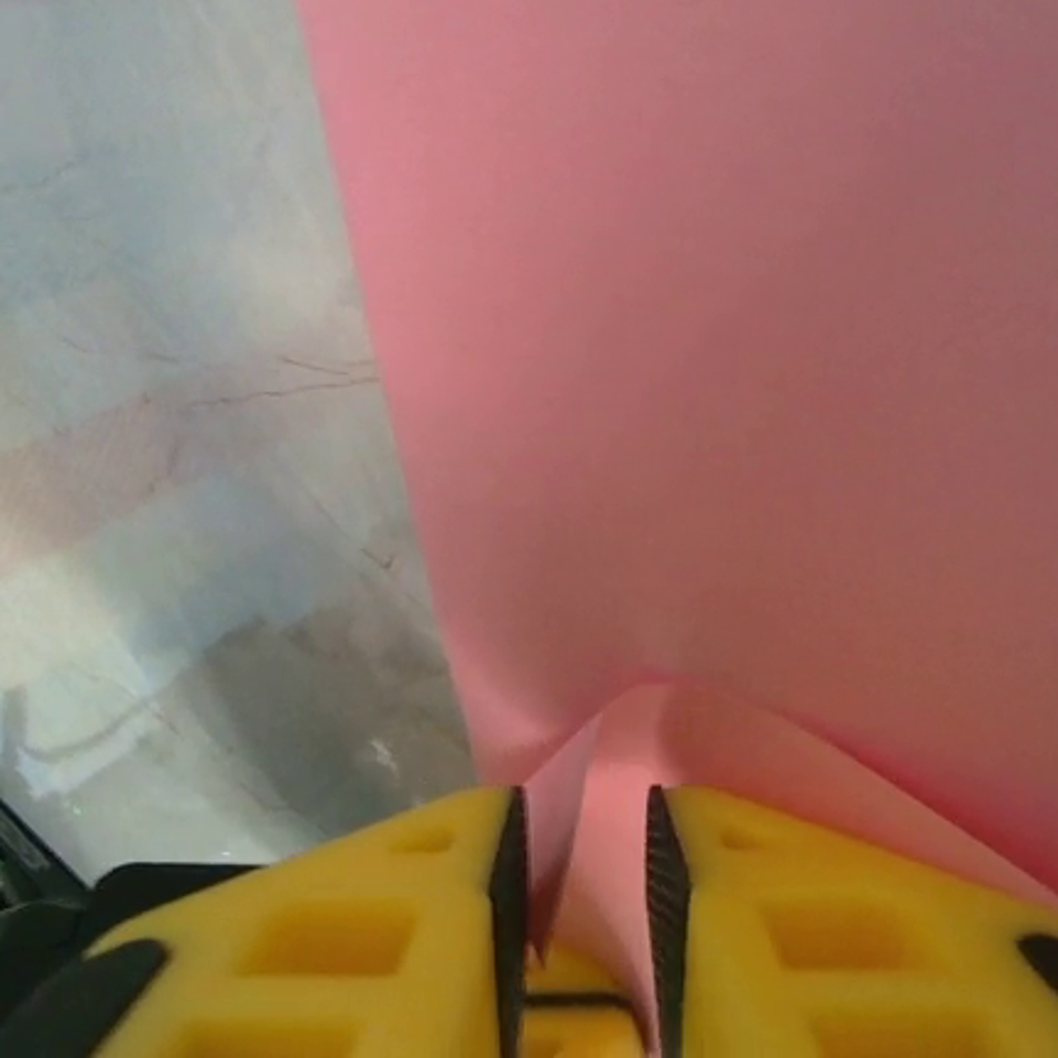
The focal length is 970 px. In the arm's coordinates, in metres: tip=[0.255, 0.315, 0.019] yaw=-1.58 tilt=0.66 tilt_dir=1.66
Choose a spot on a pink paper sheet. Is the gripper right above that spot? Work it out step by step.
Pink paper sheet: at (863, 263)
Going straight down, the gripper lands at: (626, 793)
Offset right in the image ~ 0.015 m
Offset up in the image ~ 0.057 m
Image right, in the arm's axes = (cos(yaw), sin(yaw)) = (cos(-1.58), sin(-1.58)) = (-0.009, -1.000)
Image up, in the arm's axes = (-sin(yaw), cos(yaw)) = (1.000, -0.009)
Move = offset right * image right + offset up * image up = 0.015 * (-0.009, -1.000) + 0.057 * (1.000, -0.009) = (0.057, -0.016) m
Goal = tip + move = (0.255, 0.315) + (0.057, -0.016) = (0.312, 0.299) m
Length of the move = sqrt(0.057**2 + (-0.016)**2) = 0.059 m
Lined up (within 0.02 m)? 0.059 >= 0.02, so no
